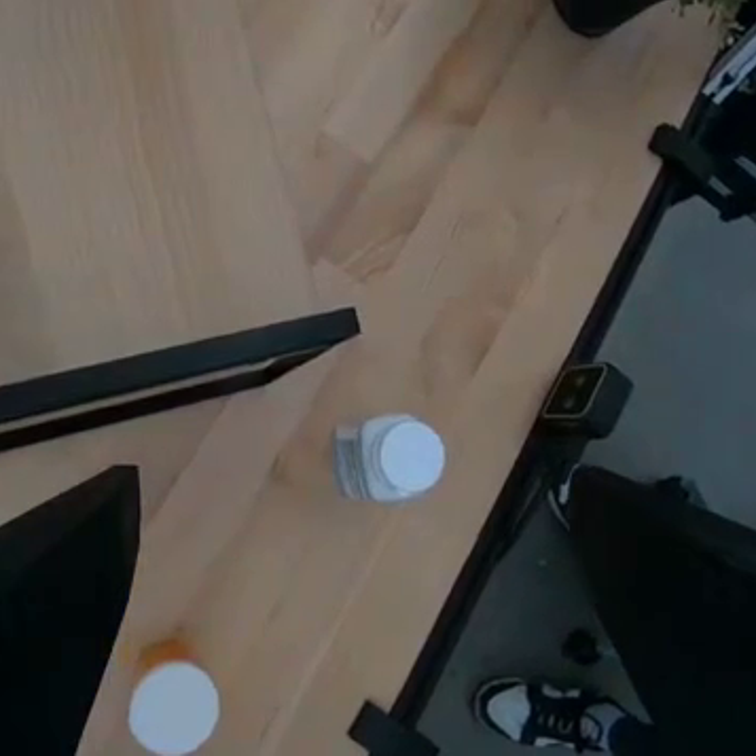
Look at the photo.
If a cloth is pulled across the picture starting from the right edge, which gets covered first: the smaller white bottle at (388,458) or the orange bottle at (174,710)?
the smaller white bottle
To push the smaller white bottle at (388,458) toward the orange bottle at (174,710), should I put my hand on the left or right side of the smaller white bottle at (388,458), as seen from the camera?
right
